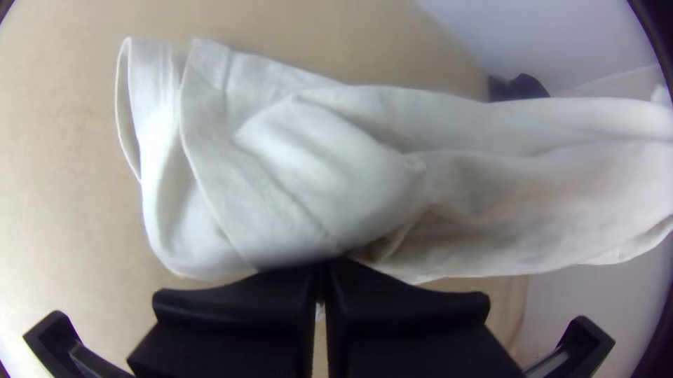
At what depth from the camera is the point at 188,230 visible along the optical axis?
95 millimetres

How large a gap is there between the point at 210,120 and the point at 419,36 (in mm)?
300

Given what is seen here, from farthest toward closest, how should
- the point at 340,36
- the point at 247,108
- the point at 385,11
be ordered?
the point at 385,11 → the point at 340,36 → the point at 247,108

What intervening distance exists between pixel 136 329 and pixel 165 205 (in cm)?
6.7

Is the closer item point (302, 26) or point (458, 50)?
point (302, 26)

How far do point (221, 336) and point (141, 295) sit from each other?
3.31 inches

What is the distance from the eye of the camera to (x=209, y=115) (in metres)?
0.107

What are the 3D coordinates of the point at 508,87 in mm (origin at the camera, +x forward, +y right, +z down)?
(348, 390, -220)

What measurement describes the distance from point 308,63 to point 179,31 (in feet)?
0.307

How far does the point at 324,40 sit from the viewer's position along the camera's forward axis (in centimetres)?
16.5

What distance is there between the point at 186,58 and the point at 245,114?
53 millimetres

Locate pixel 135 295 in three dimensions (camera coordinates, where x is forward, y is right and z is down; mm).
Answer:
(83, -88, 49)

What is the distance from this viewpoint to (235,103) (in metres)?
0.116

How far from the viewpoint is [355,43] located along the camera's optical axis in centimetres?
18.4

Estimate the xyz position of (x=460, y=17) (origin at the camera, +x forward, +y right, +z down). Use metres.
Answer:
(0.386, 0.335, -0.421)

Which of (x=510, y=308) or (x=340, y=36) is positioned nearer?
(x=340, y=36)

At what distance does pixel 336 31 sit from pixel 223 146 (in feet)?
0.486

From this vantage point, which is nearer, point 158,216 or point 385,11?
point 158,216

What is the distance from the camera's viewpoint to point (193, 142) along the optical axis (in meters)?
0.098

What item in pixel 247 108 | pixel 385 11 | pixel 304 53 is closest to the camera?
pixel 247 108

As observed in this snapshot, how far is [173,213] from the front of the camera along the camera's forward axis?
94 mm

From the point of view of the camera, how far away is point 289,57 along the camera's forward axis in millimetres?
146

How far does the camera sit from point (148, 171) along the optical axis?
0.091m
